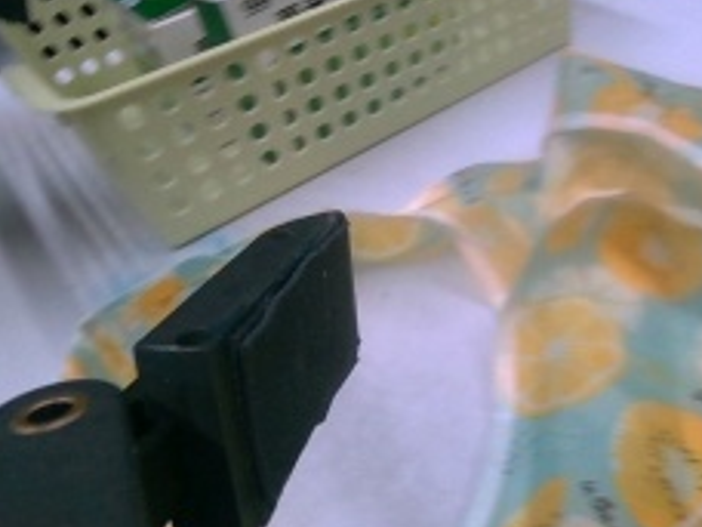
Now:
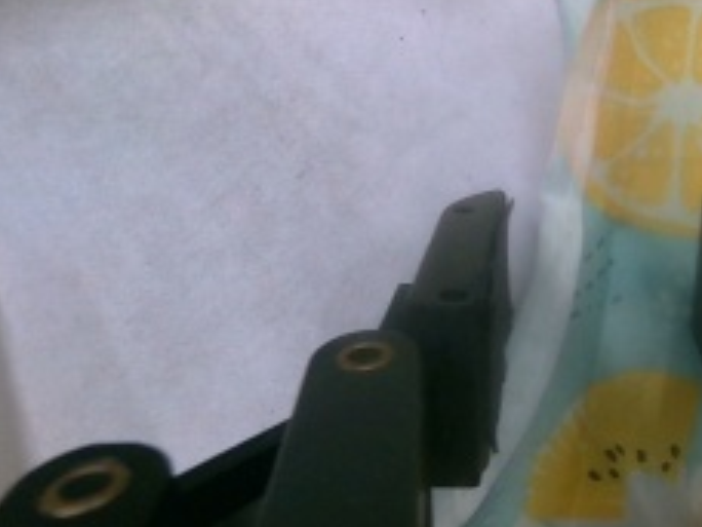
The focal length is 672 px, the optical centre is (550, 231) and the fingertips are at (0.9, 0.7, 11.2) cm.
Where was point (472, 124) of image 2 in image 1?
[449, 384]
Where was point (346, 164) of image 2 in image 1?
[382, 414]
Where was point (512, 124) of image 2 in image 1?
[471, 382]
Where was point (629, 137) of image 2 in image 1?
[532, 376]
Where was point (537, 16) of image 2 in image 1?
[481, 324]
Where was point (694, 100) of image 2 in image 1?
[558, 346]
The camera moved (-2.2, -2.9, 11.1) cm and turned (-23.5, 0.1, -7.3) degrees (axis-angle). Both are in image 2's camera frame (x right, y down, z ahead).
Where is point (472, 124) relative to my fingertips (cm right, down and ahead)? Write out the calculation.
Match in image 1: (449, 384)
Lens distortion: small
With the camera's turn undone = (449, 384) rotated by (23.5, -0.1, 7.3) degrees = (447, 91)
Shift in y = 91 - 124 = -33 px
Pixels from centre = 91 - 231 = -140 px
Depth = (focal length * move down - pixels from centre * move ahead) / shift = (672 * (-2.9) - (-140) * 11.1) / (-33) = (-1948.8 - (-1554)) / (-33) = -394.8 / (-33) = 12.0 cm
Right of the camera = (x - centre x) * depth / focal length = (472 - 550) * 12.0 / 672 = -1.4 cm
Down from the camera = (y - centre y) * depth / focal length = (124 - 231) * 12.0 / 672 = -1.9 cm
Offset = (right, down, depth) - fingertips = (-1.4, -1.9, 12.0) - (0.9, 0.7, 11.2) = (-2.3, -2.6, 0.8) cm
Between the fingers? no
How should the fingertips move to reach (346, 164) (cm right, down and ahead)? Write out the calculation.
Match in image 1: (382, 414)
Lens distortion: small
With the camera's turn undone = (382, 414) rotated by (23.5, -0.1, 7.3) degrees = (380, 112)
Shift in y = 112 - 164 = -52 px
Pixels from centre = 112 - 231 = -119 px
Depth = (focal length * move down - pixels from centre * move ahead) / shift = (672 * (-2.9) - (-119) * 11.1) / (-52) = (-1948.8 - (-1320.9)) / (-52) = -627.9 / (-52) = 12.1 cm
Right of the camera = (x - centre x) * depth / focal length = (346 - 550) * 12.1 / 672 = -3.7 cm
Down from the camera = (y - centre y) * depth / focal length = (164 - 231) * 12.1 / 672 = -1.2 cm
Offset = (right, down, depth) - fingertips = (-3.7, -1.2, 12.1) - (0.9, 0.7, 11.2) = (-4.6, -1.9, 0.9) cm
Between the fingers? maybe
